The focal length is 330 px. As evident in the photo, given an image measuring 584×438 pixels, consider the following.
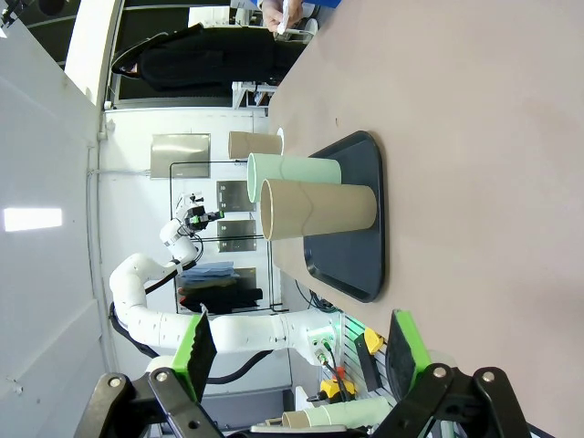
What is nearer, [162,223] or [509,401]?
[509,401]

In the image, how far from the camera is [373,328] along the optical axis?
1.610 feet

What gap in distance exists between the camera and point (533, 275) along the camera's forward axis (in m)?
0.23

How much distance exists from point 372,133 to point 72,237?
3.59m

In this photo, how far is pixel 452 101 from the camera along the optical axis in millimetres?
307

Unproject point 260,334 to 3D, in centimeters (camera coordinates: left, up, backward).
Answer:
(10.0, -30.1, -92.6)

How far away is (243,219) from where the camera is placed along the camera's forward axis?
169.16 inches

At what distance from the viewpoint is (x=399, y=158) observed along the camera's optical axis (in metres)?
0.41

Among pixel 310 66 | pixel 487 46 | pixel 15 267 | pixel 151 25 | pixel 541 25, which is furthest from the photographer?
pixel 151 25

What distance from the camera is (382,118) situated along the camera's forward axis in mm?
441

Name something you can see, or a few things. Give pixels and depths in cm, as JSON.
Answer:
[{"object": "tan cup", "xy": [319, 208], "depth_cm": 43.7}, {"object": "mint cup", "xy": [292, 168], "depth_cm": 54.7}, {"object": "tray", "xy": [349, 259], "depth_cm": 56.2}]

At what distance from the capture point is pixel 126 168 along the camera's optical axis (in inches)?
153.98

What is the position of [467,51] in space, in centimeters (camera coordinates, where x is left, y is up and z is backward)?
(-17.5, 18.2, -27.0)

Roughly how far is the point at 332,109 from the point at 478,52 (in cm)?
36.8

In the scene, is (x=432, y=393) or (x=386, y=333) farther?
(x=386, y=333)

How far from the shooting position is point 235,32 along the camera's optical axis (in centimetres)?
208.0

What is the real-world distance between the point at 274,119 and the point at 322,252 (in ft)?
1.90

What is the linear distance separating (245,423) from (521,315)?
17.565 feet
